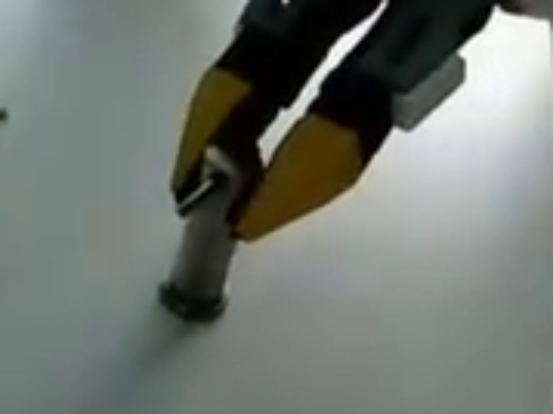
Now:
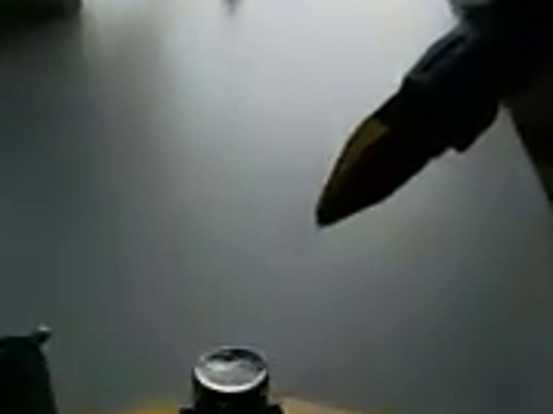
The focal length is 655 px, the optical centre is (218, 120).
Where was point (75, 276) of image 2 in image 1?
[136, 92]
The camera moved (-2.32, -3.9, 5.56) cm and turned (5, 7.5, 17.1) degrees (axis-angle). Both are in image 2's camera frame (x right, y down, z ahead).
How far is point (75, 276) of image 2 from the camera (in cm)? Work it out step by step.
Same point in image 1: (136, 92)
Lens distortion: too large to triangulate
Depth ≈ 31.3 cm
